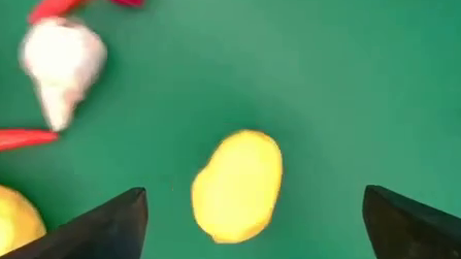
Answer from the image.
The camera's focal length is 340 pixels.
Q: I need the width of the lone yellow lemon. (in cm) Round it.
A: 5 cm.
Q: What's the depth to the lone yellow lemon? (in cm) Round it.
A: 19 cm.
